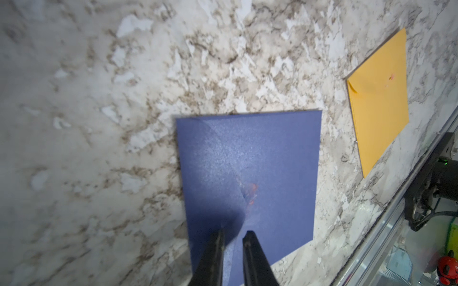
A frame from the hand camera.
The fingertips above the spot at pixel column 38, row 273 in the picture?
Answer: yes
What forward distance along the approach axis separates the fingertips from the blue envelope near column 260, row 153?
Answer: roughly 24 millimetres
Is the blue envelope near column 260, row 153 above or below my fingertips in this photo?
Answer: above
